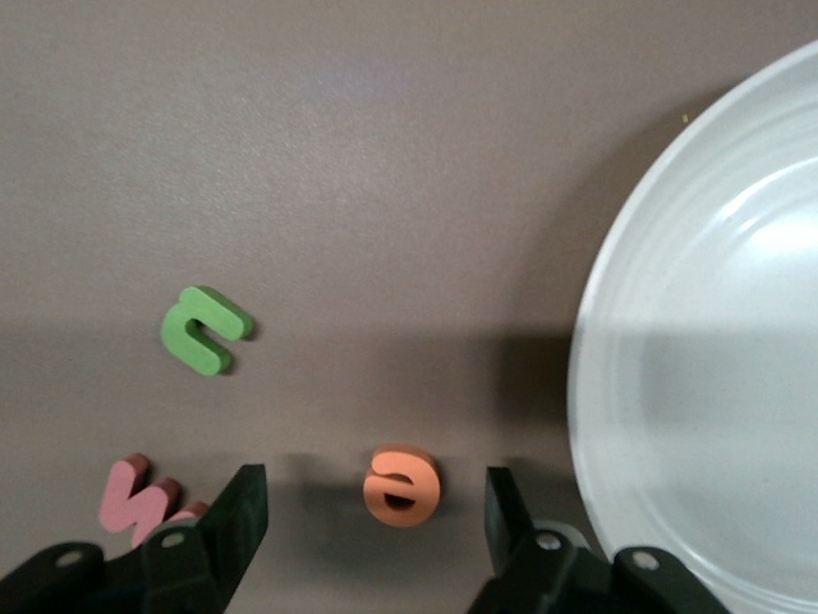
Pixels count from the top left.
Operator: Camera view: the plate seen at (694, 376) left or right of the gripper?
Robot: right
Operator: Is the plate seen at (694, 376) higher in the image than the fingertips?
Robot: yes
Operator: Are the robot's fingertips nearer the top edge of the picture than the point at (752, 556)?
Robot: yes
